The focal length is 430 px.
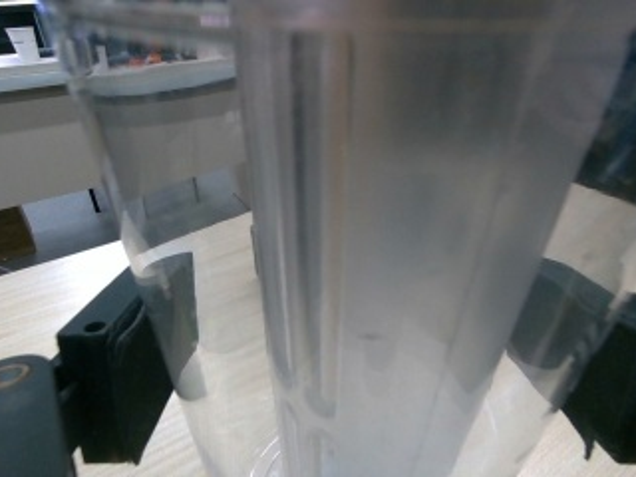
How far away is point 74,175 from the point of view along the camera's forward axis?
1.46 m

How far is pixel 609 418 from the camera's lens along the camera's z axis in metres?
0.07

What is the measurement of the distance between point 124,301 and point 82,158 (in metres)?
1.59

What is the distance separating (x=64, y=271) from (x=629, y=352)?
486 millimetres

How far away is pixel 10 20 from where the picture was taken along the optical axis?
64.73 inches

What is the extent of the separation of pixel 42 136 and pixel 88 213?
2.463 ft

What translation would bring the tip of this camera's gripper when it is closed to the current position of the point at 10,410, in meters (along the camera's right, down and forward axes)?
(-0.048, 0.014, -0.059)

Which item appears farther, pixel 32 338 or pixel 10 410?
pixel 32 338

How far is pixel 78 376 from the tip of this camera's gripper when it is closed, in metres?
0.07

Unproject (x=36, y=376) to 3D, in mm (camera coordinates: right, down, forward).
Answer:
(-40, 20, 61)

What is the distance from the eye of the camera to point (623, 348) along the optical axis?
7.0 cm

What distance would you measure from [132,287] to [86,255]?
44.6 centimetres

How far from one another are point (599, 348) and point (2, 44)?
2192 millimetres

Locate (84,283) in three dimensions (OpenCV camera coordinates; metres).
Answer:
(-0.229, 0.044, 0.421)

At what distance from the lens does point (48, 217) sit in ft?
6.67

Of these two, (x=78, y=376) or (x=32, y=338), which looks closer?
(x=78, y=376)

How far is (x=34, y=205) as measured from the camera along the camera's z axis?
2158 millimetres

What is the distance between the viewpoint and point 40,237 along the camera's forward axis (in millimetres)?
1848

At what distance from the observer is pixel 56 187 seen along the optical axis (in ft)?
4.77

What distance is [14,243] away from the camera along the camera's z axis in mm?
1712

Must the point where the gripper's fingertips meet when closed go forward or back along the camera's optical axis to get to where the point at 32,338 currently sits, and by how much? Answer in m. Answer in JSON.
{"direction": "forward", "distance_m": 0.240}

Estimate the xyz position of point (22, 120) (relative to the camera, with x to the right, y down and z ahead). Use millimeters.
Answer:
(-915, -367, 1322)
